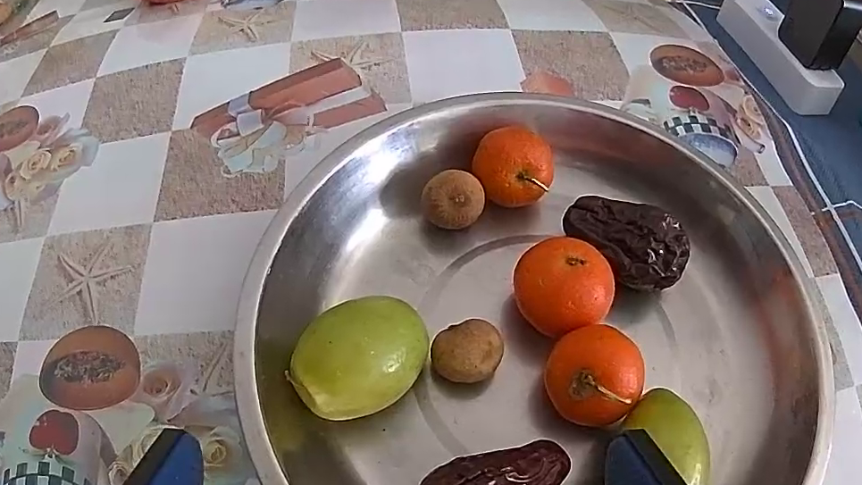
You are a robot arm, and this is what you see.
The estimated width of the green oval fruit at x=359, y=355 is 4.9 cm.
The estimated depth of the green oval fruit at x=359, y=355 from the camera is 17.6 cm.
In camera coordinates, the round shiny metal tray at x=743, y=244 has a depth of 21.1 cm.
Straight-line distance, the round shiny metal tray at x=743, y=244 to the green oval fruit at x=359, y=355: 17.6 cm.
